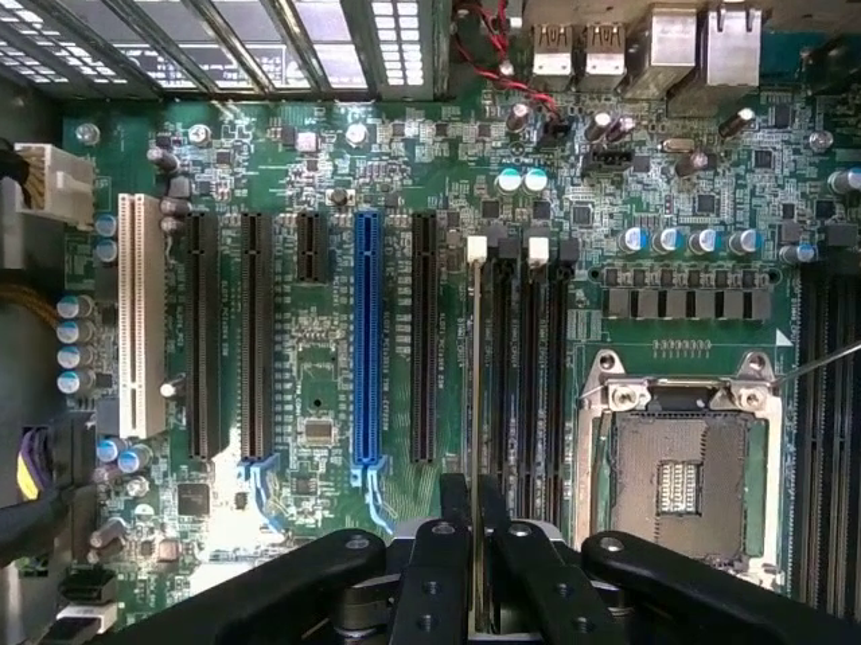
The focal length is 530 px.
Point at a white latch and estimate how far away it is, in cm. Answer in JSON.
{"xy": [476, 249], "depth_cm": 17.9}
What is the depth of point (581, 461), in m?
0.198
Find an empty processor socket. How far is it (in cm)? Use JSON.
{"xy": [681, 470], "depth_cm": 19.7}
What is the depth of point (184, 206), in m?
0.193
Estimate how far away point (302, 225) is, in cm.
18.8
